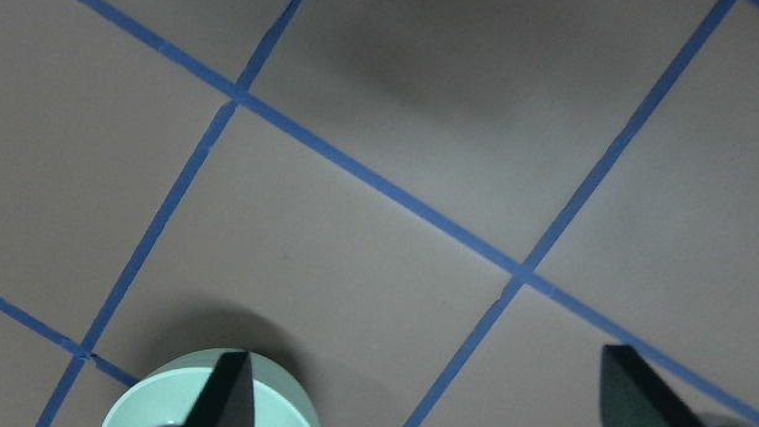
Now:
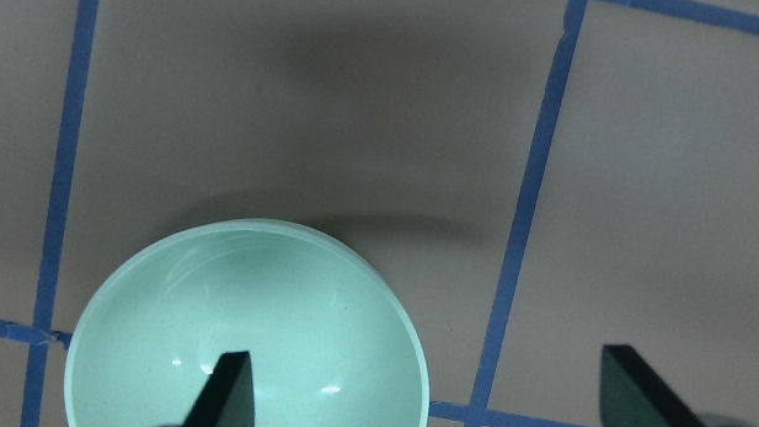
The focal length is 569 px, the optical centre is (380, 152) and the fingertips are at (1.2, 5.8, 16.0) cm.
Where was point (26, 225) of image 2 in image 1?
[99, 282]
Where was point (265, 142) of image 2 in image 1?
[278, 287]
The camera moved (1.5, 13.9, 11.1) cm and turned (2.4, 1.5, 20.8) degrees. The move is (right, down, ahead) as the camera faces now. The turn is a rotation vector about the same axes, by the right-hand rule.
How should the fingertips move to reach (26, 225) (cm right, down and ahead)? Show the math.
Same point in image 1: (99, 282)
Lens distortion: small
With the camera's turn undone = (99, 282) rotated by (-2.4, -1.5, -20.8) degrees = (147, 406)
Parallax in y = 406 − 225 = 181 px
Pixels from centre = 406 − 152 = 254 px
Depth = (focal length × move down − pixels from centre × move ahead) / parallax = (569 × 13.9 − 254 × 11.1) / 181 = (7909.1 − 2819.4) / 181 = 5089.7 / 181 = 28.1 cm
Right of the camera = (x − centre x) × depth / focal length = (26 − 380) × 28.1 / 569 = -17.5 cm
Down from the camera = (y − centre y) × depth / focal length = (225 − 152) × 28.1 / 569 = 3.6 cm
From the fingertips = (right, down, depth) − fingertips = (-17.5, 3.6, 28.1) − (1.2, 5.8, 16.0) = (-18.7, -2.2, 12.1) cm
Would closing now pinch that exact spot? no
